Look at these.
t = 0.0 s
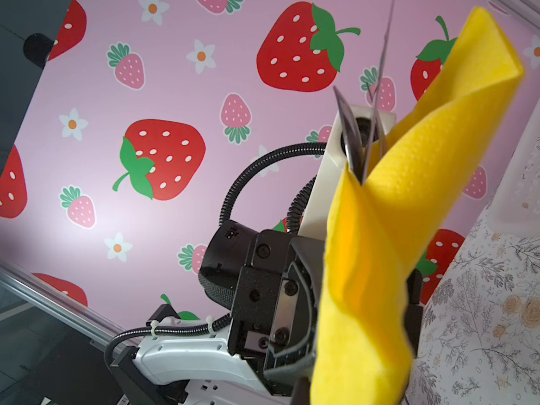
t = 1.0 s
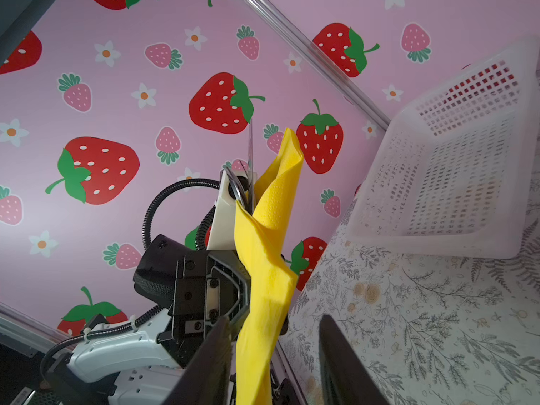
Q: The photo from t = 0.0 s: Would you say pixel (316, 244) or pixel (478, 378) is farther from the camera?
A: pixel (478, 378)
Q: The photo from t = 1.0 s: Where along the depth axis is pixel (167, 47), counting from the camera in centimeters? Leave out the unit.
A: 67.2
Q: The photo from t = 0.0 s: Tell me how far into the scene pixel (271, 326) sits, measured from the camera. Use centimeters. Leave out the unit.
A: 16.7
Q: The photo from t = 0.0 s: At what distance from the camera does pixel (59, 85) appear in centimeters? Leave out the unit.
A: 76.6
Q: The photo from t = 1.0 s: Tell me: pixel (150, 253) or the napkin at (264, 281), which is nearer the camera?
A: napkin at (264, 281)
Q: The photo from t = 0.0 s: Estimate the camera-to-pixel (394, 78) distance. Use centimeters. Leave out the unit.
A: 64.5
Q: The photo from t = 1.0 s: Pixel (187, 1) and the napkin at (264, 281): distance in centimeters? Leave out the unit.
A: 83.7
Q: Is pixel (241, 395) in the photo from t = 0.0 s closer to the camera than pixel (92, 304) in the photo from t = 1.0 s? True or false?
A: True
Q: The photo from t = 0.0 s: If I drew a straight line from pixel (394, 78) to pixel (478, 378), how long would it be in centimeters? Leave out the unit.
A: 54.5
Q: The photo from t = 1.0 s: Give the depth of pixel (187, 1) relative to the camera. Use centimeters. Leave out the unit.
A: 68.0
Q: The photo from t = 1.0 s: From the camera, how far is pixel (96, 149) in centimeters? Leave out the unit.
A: 64.3
